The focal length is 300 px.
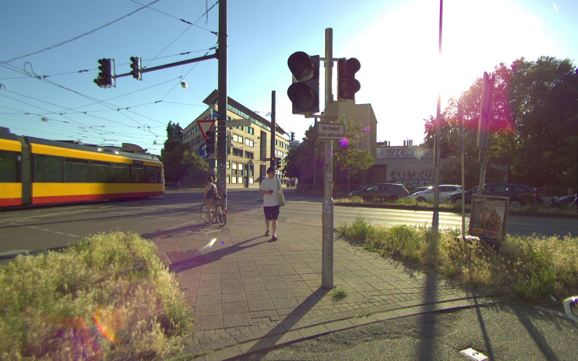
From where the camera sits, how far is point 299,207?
15424 millimetres

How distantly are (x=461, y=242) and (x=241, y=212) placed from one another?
368 inches

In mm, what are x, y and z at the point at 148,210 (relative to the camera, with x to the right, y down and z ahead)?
(-6253, 1165, 13016)

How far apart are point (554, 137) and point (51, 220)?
45957 millimetres

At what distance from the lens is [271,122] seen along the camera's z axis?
2240 centimetres

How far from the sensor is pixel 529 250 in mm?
4941

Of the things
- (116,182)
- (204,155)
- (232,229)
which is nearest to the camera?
(232,229)

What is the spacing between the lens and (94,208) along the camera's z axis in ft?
44.5

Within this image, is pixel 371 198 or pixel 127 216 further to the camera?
pixel 371 198

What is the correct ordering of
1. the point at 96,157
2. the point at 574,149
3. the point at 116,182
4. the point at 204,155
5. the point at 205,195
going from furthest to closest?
the point at 574,149
the point at 116,182
the point at 96,157
the point at 204,155
the point at 205,195

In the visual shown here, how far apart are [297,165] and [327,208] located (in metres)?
30.6

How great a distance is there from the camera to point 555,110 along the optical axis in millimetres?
34373

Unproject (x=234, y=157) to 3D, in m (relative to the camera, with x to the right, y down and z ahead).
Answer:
(-14.93, -6.33, 77.53)

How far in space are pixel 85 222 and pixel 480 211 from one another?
11.3 meters

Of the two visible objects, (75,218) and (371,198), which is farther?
(371,198)

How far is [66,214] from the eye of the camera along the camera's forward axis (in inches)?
436

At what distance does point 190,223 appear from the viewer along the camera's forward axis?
9645 millimetres

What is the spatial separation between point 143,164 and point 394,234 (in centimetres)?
2433

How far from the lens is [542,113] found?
35.4m

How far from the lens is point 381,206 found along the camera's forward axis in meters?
15.9

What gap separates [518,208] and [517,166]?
30804 mm

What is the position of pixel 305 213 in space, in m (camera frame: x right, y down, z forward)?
(0.62, 1.30, 13.15)

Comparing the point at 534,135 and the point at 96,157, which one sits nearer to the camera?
the point at 96,157
